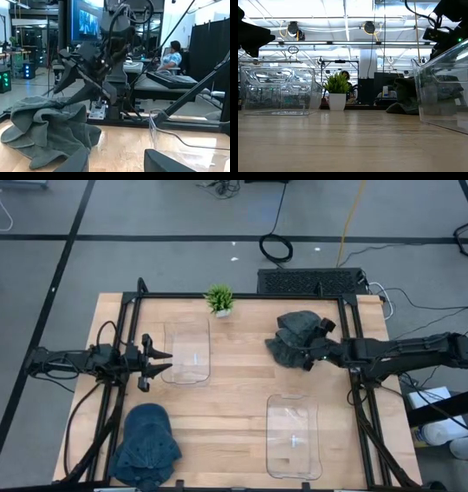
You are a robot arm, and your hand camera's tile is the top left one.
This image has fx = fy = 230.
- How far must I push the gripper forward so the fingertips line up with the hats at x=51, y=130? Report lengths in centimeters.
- 38.5cm
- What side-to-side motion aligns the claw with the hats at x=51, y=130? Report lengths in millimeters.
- 102mm left
